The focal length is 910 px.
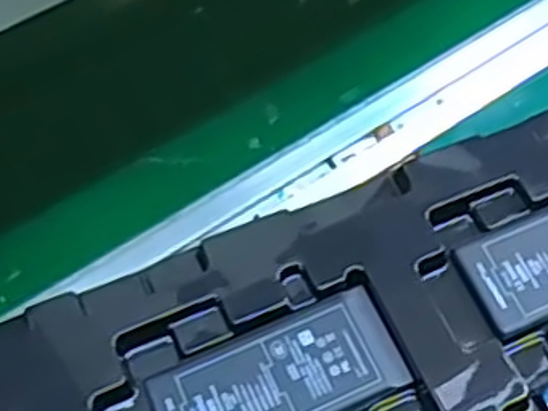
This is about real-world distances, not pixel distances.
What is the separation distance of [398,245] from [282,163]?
0.208m

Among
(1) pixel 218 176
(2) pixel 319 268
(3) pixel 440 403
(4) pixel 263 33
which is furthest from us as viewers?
(4) pixel 263 33

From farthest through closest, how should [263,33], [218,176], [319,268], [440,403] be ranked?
1. [263,33]
2. [218,176]
3. [319,268]
4. [440,403]

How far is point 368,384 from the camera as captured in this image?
0.286 meters

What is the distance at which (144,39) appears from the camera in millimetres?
544

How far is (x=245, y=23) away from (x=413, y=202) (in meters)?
0.279

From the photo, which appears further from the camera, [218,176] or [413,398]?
[218,176]

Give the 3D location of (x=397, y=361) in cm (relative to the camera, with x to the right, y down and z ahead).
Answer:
(3.9, 5.0, 29.0)

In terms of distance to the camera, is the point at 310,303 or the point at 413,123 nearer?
the point at 310,303

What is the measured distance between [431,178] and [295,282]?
62mm

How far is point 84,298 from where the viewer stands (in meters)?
0.304

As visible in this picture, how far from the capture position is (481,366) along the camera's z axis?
0.285 metres

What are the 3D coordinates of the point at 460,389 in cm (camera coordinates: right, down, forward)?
(5.8, 5.7, 28.0)

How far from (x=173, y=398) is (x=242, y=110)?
0.282 m

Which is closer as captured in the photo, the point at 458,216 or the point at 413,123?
the point at 458,216

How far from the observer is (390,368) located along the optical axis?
0.948 feet

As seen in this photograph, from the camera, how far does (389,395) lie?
28.6 centimetres

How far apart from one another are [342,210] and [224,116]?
0.241 m

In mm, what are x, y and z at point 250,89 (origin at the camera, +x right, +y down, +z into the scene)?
(-14, -71, 561)

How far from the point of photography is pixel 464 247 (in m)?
0.310

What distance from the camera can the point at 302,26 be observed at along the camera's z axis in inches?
22.51

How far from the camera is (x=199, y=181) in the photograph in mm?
508
